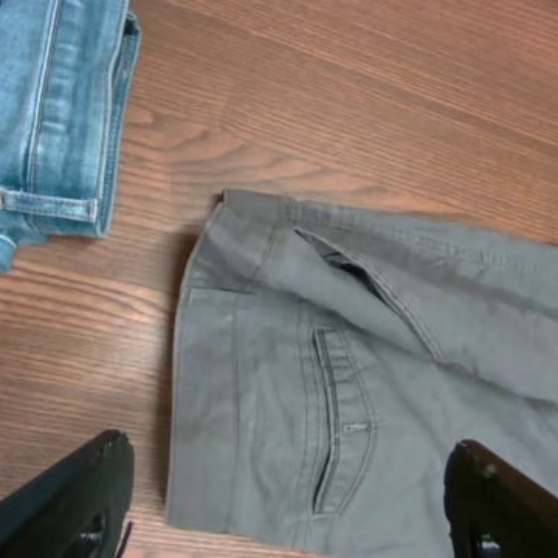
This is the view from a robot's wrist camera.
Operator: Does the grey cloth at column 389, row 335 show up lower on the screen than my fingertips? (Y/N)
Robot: N.
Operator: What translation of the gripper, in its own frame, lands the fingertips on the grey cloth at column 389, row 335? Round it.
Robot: 7 centimeters right, 13 centimeters down, 24 centimeters forward.
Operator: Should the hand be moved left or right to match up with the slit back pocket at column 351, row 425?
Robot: Right.
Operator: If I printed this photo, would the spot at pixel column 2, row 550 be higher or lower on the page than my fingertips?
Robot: Lower.
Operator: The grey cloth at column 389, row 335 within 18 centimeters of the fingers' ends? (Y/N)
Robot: N.
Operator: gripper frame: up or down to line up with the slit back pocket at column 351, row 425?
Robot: Down.
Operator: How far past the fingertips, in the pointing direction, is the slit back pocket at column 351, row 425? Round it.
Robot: 20 centimeters.
